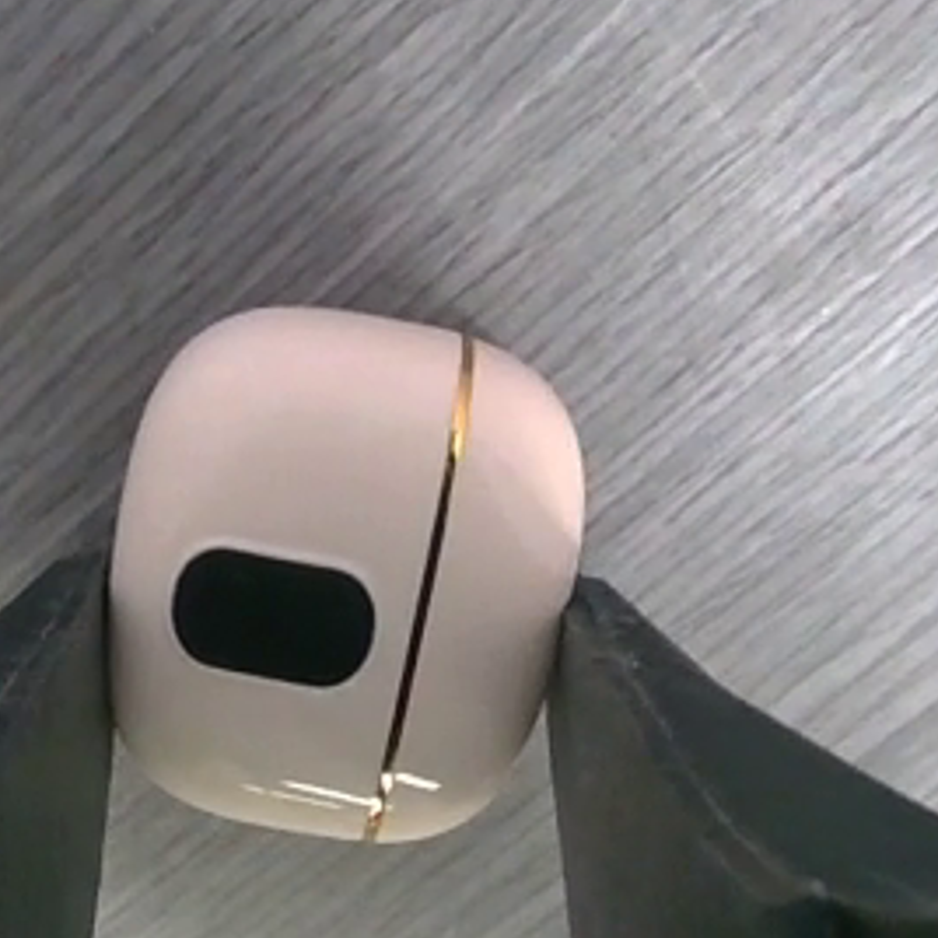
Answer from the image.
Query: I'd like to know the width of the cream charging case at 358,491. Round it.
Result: About 0.04 metres.
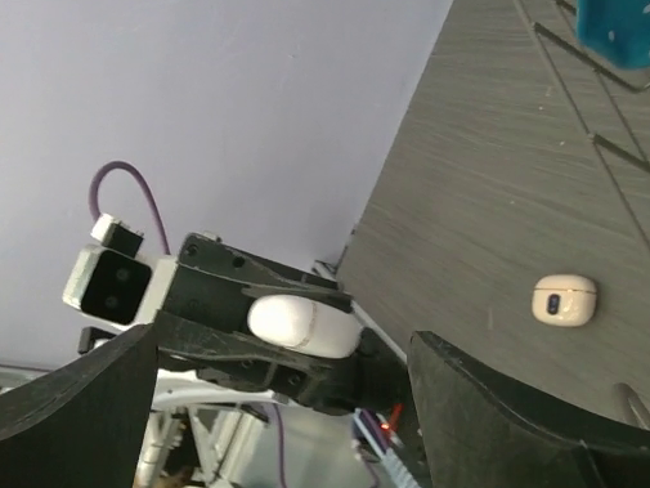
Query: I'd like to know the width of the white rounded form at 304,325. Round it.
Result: About 0.02 metres.
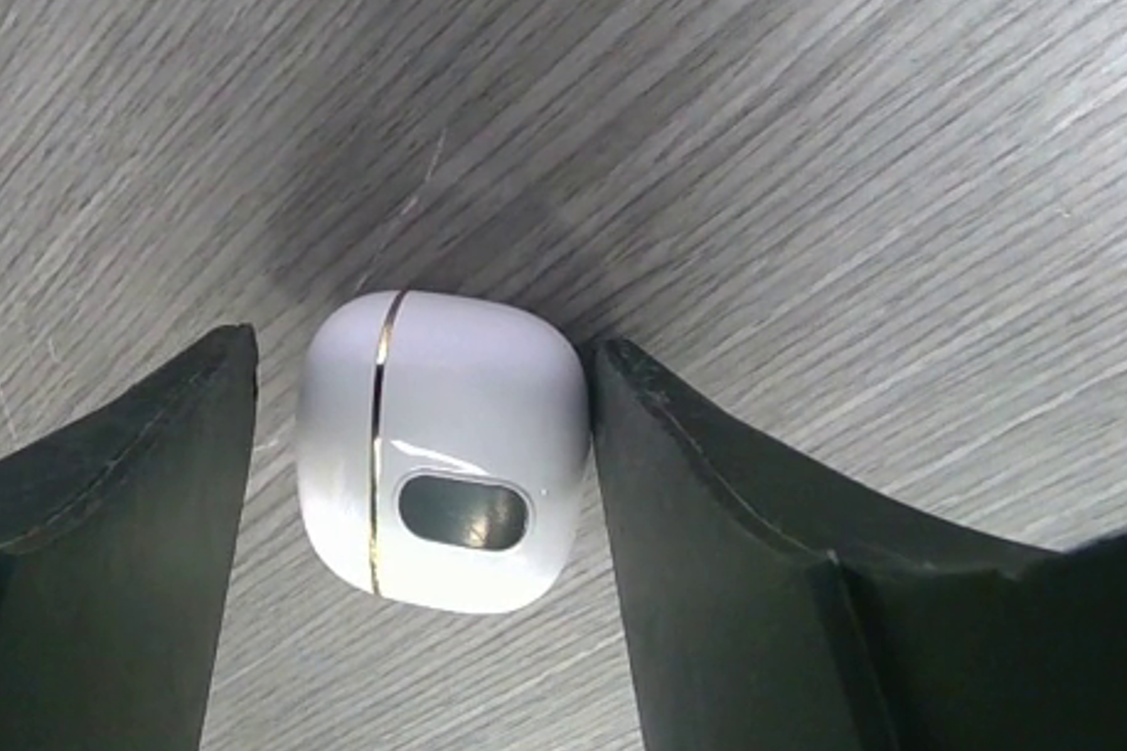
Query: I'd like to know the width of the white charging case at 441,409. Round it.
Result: About 0.04 metres.
